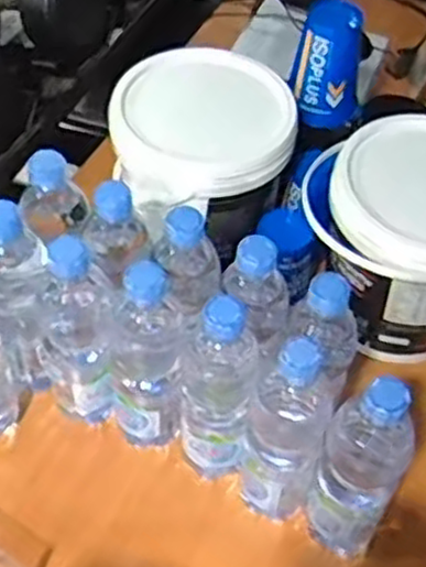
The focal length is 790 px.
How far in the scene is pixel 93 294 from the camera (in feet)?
2.212

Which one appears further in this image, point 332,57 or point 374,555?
point 332,57

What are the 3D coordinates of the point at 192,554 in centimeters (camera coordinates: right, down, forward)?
(-1.8, 24.2, 72.5)

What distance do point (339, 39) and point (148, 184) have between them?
261mm

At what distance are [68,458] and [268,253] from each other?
30.7 centimetres

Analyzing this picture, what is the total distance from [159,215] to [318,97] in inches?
8.86

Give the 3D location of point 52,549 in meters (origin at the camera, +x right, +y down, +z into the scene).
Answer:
(-0.146, 0.243, 0.746)

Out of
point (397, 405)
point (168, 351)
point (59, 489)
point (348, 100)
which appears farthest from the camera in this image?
point (348, 100)

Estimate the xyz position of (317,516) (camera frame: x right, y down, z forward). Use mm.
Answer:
(92, 202, 694)

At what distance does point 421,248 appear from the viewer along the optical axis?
715 mm

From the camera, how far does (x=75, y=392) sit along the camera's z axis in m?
0.755

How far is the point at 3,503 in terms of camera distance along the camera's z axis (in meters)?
0.770

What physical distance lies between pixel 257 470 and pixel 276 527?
0.066 metres

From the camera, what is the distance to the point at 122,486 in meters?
0.773

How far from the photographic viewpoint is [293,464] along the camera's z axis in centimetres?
70.1

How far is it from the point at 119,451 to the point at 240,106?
0.379 m

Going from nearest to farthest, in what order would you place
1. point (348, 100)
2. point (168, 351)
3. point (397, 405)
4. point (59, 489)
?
point (397, 405), point (168, 351), point (59, 489), point (348, 100)

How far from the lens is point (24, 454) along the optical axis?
31.39 inches

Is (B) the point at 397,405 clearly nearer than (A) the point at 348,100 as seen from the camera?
Yes

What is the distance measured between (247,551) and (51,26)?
0.718 m

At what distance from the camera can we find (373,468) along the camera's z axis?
593 millimetres

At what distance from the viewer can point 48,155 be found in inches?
27.36

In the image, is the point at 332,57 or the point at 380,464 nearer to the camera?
the point at 380,464
